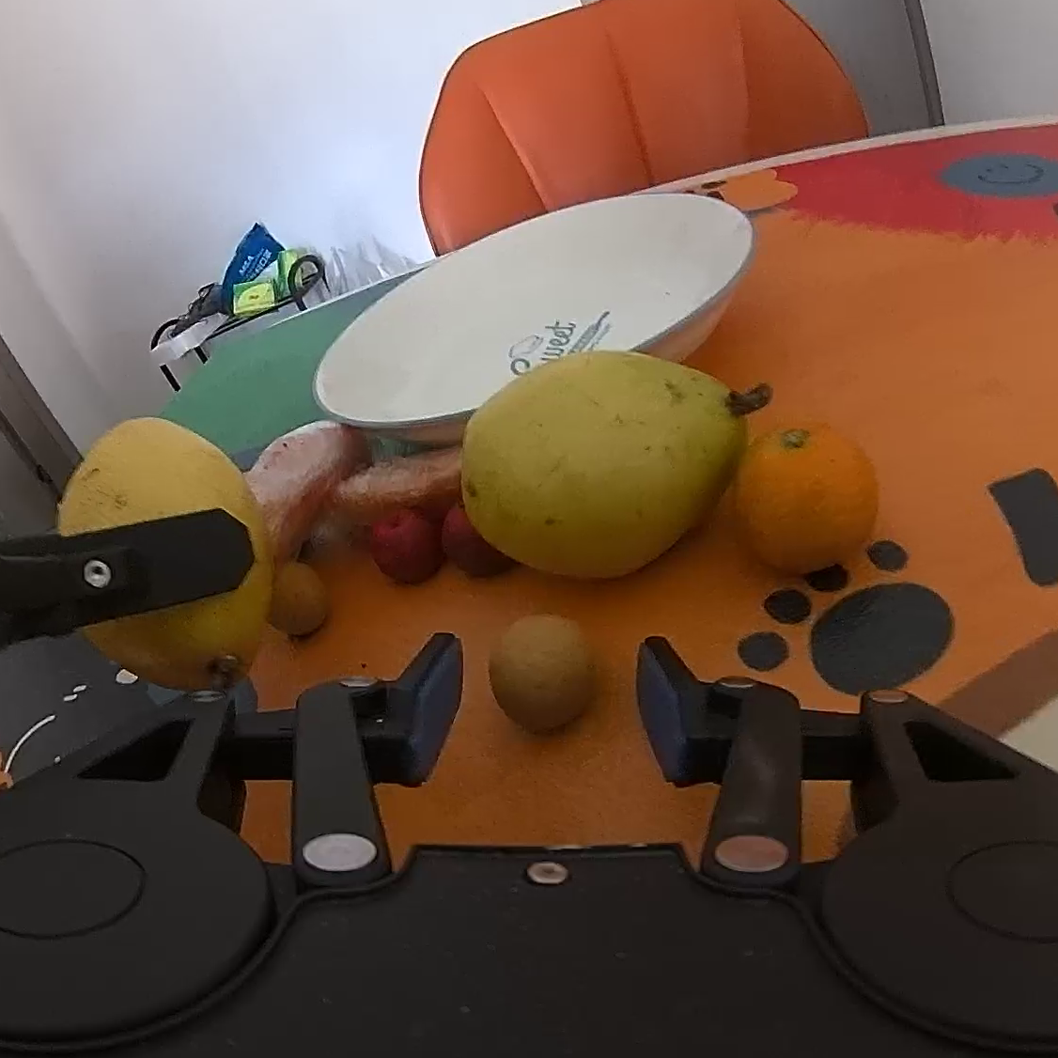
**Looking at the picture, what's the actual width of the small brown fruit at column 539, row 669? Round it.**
about 1 inch

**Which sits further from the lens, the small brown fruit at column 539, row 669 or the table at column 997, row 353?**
the table

